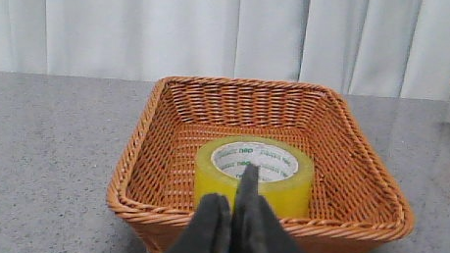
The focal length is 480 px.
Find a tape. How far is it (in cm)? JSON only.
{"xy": [286, 170], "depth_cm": 46.4}
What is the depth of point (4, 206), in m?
0.458
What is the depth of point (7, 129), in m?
0.609
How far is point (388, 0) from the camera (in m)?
0.798
